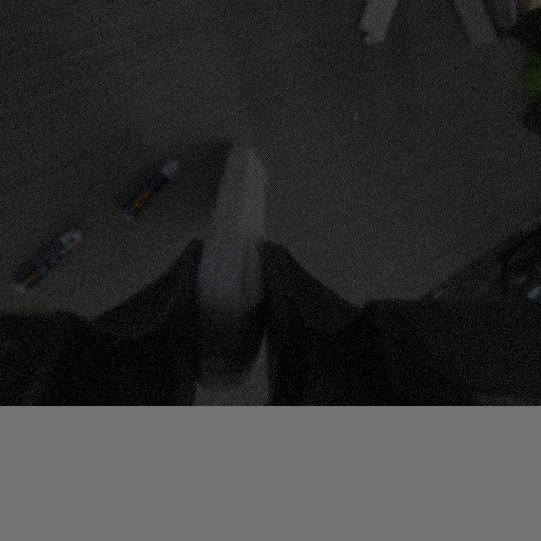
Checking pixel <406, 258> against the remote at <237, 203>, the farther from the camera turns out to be pixel <406, 258>.
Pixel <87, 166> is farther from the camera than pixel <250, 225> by 0.055 meters.
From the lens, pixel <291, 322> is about 0.076 meters away.
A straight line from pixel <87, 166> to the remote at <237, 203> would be 0.098 meters long.
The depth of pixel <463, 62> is 0.302 meters.
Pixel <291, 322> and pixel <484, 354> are 0.046 meters apart.
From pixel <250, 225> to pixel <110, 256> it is 0.113 meters.
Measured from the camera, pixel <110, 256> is 0.201 meters away.
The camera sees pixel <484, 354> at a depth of 0.034 meters.
